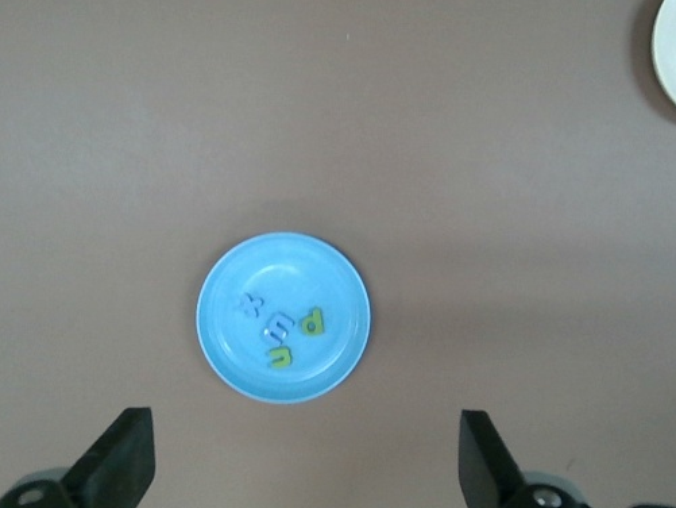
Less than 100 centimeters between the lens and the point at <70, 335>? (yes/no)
Yes.
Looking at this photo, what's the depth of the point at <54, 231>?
60.3 centimeters.
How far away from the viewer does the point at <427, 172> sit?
62.4 centimeters.
